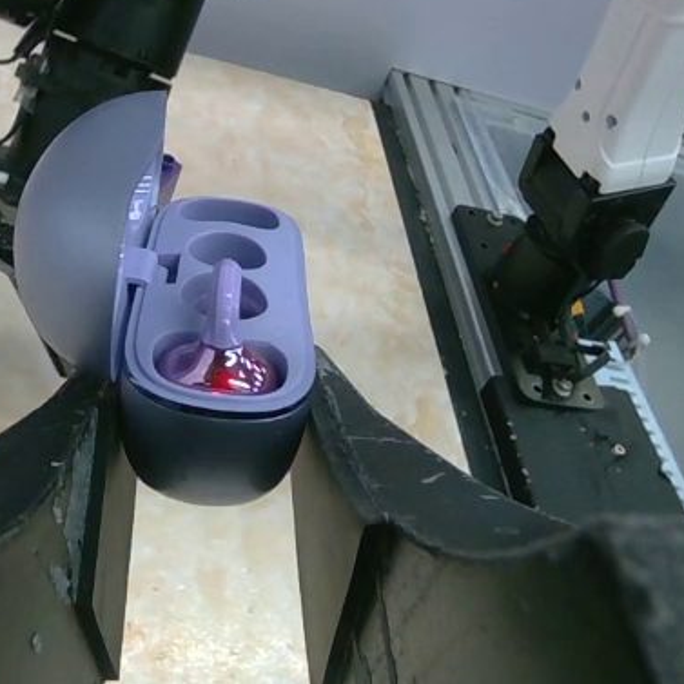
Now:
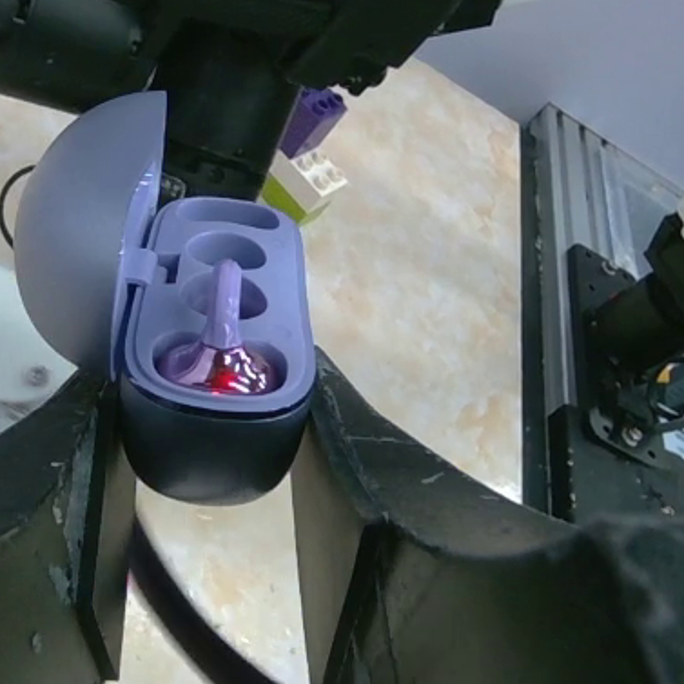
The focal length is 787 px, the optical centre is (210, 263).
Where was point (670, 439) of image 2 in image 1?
[600, 374]
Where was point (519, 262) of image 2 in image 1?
[407, 244]
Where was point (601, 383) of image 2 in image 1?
[519, 342]
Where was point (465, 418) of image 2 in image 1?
hidden
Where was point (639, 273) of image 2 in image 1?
[525, 213]
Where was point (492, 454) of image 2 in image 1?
hidden
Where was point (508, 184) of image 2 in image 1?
[375, 167]
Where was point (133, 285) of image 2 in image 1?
moved
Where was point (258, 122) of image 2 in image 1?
moved
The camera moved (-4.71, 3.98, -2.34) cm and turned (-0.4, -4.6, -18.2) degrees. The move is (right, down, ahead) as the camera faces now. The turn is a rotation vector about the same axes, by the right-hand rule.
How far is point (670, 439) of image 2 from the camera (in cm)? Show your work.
Match in image 1: (600, 374)
Lens distortion: small
Without the rotation = (600, 374) rotated by (0.4, 4.6, 18.2) degrees = (624, 504)
Disparity in y = 504 - 439 = 65 px
Pixels from centre = 504 - 263 = 241 px
Depth = (focal length * move down - pixels from centre * move ahead) / disparity = (787 * 3.98 - 241 * (-2.34)) / 65 = (3132.26 - (-563.94)) / 65 = 3696.2 / 65 = 56.9 cm
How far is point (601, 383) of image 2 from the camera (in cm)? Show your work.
Match in image 1: (519, 342)
Lens distortion: small
Without the rotation = (519, 342) rotated by (0.4, 4.6, 18.2) degrees = (552, 445)
Disparity in y = 445 - 383 = 62 px
Pixels from centre = 445 - 263 = 182 px
Depth = (focal length * move down - pixels from centre * move ahead) / disparity = (787 * 3.98 - 182 * (-2.34)) / 62 = (3132.26 - (-425.88)) / 62 = 3558.14 / 62 = 57.4 cm
